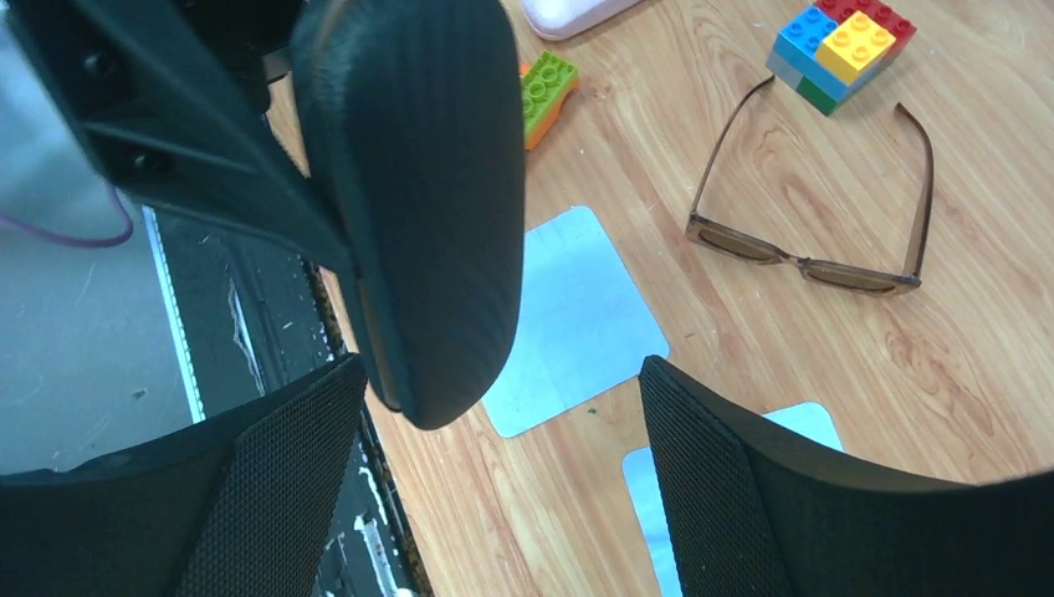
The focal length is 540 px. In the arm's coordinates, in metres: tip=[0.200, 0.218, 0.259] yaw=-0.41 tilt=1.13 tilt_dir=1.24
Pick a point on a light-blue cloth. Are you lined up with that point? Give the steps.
Light-blue cloth: pixel (587, 330)
Where the gripper would land if lowered vertically: (567, 410)
Offset right in the picture: about 0.015 m
Offset up in the picture: about 0.058 m
Picture right, in the arm's axes = (cos(yaw), sin(yaw)) = (cos(-0.41), sin(-0.41)) = (0.917, -0.399)
Picture up, in the arm's axes = (-sin(yaw), cos(yaw)) = (0.399, 0.917)
Move = offset right * picture right + offset up * picture up = 0.015 * (0.917, -0.399) + 0.058 * (0.399, 0.917) = (0.037, 0.047) m
Target = tip + move = (0.200, 0.218) + (0.037, 0.047) = (0.237, 0.265) m
Length of the move = sqrt(0.037^2 + 0.047^2) = 0.060 m
Lined up (within 0.02 m)? 0.060 >= 0.02, so no
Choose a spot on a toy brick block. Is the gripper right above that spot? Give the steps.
Toy brick block: pixel (858, 44)
Where the gripper would land if lowered vertically: (567, 410)
Offset right in the picture: about 0.201 m
Offset up in the picture: about 0.231 m
Picture right, in the arm's axes = (cos(yaw), sin(yaw)) = (cos(-0.41), sin(-0.41)) = (0.917, -0.399)
Picture up, in the arm's axes = (-sin(yaw), cos(yaw)) = (0.399, 0.917)
Move = offset right * picture right + offset up * picture up = 0.201 * (0.917, -0.399) + 0.231 * (0.399, 0.917) = (0.276, 0.132) m
Target = tip + move = (0.200, 0.218) + (0.276, 0.132) = (0.476, 0.350) m
Length of the move = sqrt(0.276^2 + 0.132^2) = 0.306 m
Lined up (within 0.02 m)? 0.306 >= 0.02, so no
